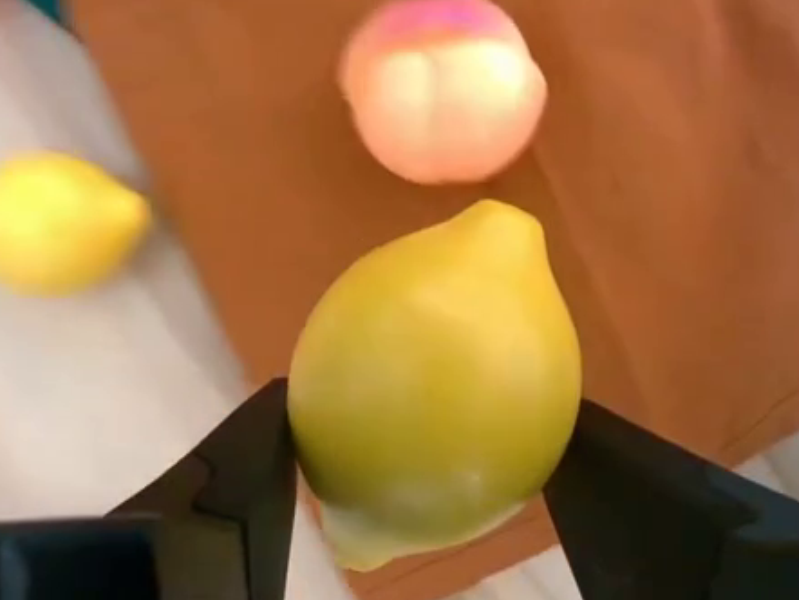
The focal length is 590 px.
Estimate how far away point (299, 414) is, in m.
0.088
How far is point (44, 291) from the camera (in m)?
0.184
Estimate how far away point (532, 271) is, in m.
0.083
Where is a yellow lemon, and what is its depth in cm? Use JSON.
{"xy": [434, 405], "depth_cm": 7.7}
